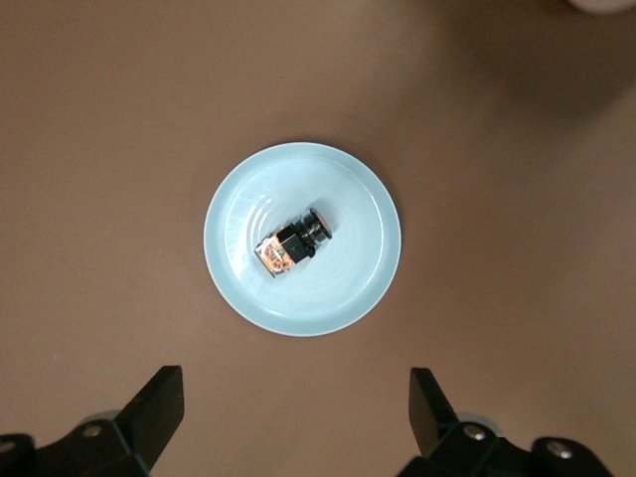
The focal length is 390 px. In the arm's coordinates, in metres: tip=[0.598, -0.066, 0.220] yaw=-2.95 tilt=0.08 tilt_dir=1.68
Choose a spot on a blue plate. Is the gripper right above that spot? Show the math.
Blue plate: at (332, 288)
Going straight down, the gripper lands at: (312, 268)
Error right in the picture ~ 0.019 m
Error up in the picture ~ -0.022 m
Picture right, in the arm's axes = (cos(yaw), sin(yaw)) = (cos(-2.95), sin(-2.95)) = (-0.982, -0.190)
Picture up, in the arm's axes = (-sin(yaw), cos(yaw)) = (0.190, -0.982)
Move = error right * picture right + error up * picture up = 0.019 * (-0.982, -0.190) + (-0.022) * (0.190, -0.982) = (-0.023, 0.018) m
Target = tip + move = (0.598, -0.066) + (-0.023, 0.018) = (0.575, -0.048) m
Distance to move = sqrt((-0.023)**2 + 0.018**2) = 0.029 m
Lined up (within 0.02 m)? 0.029 >= 0.02, so no
